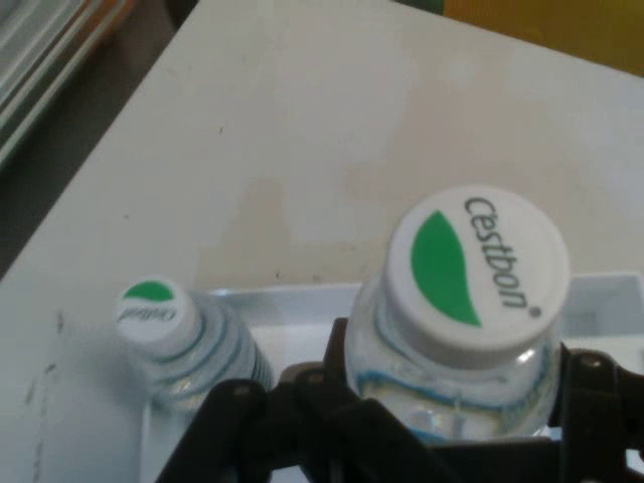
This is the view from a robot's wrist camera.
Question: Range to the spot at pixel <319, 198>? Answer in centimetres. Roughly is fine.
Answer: 50 cm

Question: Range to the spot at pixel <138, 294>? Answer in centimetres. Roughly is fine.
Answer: 27 cm

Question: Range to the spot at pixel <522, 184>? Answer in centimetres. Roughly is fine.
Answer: 49 cm

